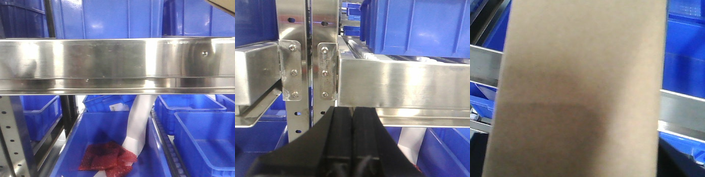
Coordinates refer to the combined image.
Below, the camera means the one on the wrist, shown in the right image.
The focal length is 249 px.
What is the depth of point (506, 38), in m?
0.082
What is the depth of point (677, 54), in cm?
89.5
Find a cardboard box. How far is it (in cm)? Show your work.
Position in the image: (579, 88)
Endpoints: (498, 83), (659, 93)
Size in the image = sqrt((659 - 498)**2 + (93 - 83)**2) = 161 px
Actual size ~ 5.0 cm
Depth = focal length * actual size / size in the image = 249 * 5.0 / 161 = 7.7 cm
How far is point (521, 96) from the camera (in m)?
0.078
